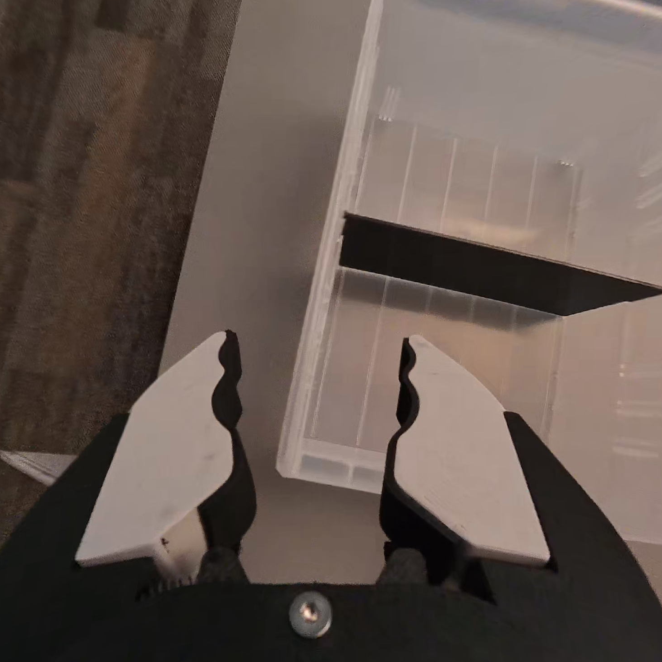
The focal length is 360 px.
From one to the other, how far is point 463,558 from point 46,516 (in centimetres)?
7.5

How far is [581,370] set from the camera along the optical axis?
0.268 metres

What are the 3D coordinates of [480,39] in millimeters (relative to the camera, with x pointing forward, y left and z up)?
(247, -92, 178)

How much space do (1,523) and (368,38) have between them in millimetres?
1210

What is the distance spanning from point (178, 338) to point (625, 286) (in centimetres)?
29.3

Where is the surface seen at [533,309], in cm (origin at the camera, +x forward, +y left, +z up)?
(29.3, -15.8, 1.4)

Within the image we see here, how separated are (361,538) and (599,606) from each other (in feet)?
0.729

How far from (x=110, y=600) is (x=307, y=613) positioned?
30 mm

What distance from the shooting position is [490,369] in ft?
0.916

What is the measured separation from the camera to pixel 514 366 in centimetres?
28.2

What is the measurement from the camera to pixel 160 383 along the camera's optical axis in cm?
9.8

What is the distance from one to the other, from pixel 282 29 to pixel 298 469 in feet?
1.119

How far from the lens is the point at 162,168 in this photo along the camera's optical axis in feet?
3.449

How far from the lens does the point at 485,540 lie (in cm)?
6.0

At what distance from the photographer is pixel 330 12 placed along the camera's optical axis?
0.324 meters

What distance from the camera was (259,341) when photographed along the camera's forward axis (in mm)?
265

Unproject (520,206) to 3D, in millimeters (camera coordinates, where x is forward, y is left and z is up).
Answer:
(309, -152, 97)

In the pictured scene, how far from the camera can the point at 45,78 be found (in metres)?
1.071
